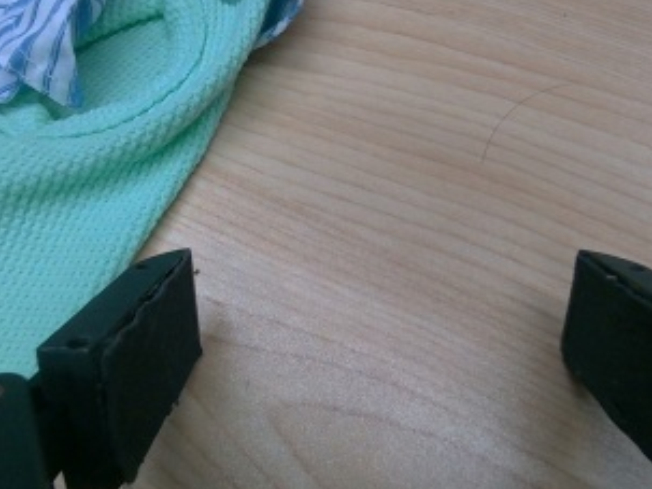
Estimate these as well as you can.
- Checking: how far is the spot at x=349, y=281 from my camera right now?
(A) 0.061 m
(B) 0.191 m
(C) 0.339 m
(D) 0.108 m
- D
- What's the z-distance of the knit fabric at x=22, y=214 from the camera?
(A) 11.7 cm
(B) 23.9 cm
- A
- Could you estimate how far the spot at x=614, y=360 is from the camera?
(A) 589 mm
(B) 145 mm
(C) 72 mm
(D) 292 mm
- C
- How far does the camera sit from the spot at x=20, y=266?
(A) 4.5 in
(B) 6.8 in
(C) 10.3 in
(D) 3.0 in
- A
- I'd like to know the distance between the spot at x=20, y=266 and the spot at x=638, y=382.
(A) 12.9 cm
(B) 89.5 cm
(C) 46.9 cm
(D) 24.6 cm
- A
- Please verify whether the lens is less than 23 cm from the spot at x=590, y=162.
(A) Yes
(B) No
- A
